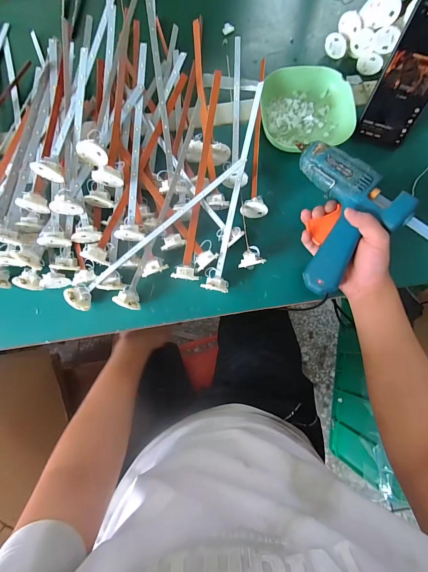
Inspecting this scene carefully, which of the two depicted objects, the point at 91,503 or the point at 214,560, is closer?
the point at 214,560

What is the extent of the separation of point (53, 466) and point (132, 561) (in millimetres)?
153

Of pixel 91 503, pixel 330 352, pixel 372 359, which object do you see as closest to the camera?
pixel 91 503

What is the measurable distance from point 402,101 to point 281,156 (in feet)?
0.600

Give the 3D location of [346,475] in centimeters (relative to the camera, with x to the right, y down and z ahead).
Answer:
(48.0, 68.6, 105.0)

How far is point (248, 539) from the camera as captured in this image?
22.1cm

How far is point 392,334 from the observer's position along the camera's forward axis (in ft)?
1.174

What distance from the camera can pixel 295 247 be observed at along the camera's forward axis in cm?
43.1

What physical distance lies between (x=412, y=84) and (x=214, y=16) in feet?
1.222

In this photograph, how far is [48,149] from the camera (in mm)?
388

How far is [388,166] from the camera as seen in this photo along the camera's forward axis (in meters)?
0.467

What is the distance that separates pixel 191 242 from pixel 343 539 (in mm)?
337

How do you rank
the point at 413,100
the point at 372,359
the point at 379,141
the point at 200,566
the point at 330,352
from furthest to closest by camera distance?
the point at 330,352, the point at 379,141, the point at 413,100, the point at 372,359, the point at 200,566

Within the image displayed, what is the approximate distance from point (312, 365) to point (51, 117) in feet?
3.576

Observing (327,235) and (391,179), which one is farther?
(391,179)

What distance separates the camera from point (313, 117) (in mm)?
468

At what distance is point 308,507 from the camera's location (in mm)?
258

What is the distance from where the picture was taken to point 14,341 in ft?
1.326

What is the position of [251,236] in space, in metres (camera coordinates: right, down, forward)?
(0.057, -0.074, 0.439)

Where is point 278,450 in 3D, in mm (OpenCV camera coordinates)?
(78, 197, 347)

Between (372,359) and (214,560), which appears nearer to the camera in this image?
(214,560)

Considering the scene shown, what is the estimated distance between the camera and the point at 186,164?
1.461 ft

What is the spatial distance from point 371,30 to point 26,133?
1.787 ft
